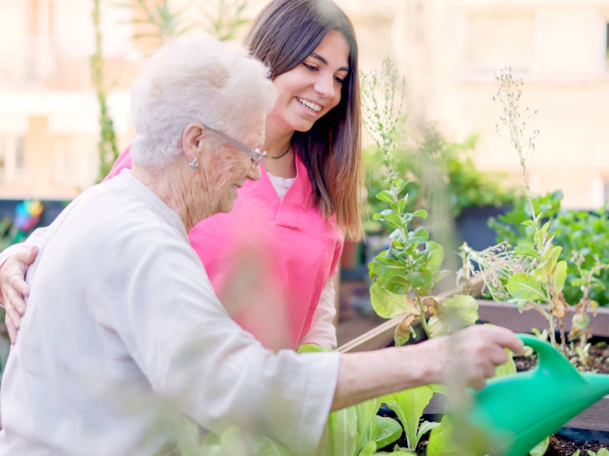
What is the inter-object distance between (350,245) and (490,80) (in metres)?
1.92

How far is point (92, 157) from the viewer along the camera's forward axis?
1263 centimetres

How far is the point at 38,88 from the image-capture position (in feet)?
38.8

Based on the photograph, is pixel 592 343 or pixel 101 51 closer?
pixel 592 343

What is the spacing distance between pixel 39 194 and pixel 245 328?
4137 millimetres

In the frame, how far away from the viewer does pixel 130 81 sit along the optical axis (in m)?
11.3

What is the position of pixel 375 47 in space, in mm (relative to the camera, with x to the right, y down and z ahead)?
(46, -118, 402)

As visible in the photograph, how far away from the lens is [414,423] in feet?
3.76

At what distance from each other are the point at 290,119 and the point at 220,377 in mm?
884

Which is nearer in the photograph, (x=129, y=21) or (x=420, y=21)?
(x=420, y=21)

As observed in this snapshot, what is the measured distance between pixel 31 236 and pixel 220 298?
2.27 feet

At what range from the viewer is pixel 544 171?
816 cm

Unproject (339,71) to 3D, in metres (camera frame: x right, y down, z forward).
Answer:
(0.09, -0.38, 1.50)

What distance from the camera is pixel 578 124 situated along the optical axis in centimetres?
759

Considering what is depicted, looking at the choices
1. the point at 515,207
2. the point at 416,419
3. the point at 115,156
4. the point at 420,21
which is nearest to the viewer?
the point at 420,21

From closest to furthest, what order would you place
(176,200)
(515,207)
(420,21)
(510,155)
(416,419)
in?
(420,21), (176,200), (416,419), (515,207), (510,155)

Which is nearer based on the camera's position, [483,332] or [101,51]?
[483,332]

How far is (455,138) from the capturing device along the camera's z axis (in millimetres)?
4253

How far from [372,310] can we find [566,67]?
3.65 metres

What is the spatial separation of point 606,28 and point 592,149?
5.43 feet

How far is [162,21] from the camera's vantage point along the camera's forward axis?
334 centimetres

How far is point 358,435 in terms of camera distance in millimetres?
1026

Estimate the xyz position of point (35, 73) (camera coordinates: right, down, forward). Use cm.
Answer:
(-512, -294, 1185)
